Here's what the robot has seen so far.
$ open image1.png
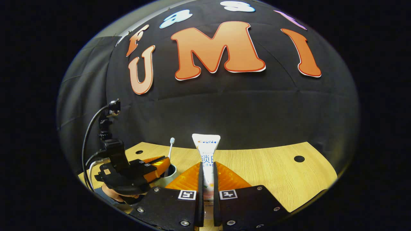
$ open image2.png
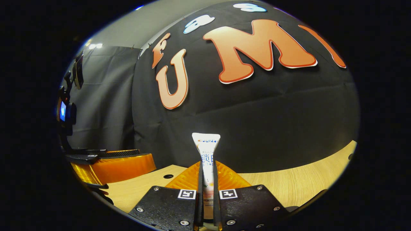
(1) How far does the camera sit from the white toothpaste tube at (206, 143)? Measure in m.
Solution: 0.161 m.
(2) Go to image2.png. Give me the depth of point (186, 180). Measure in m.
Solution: Estimated at 0.089 m.
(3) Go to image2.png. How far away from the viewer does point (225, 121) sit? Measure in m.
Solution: It's 0.345 m away.
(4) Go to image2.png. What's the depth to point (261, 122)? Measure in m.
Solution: I'd estimate 0.277 m.
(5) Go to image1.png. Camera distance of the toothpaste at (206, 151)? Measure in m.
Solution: Somewhere near 0.149 m.
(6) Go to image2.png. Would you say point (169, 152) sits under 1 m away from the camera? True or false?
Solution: True.
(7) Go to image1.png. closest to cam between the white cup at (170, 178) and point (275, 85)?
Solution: The white cup at (170, 178) is closest.
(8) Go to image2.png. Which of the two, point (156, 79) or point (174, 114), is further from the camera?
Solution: It's point (156, 79).
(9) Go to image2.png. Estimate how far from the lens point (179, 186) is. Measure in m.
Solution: It's about 0.075 m away.
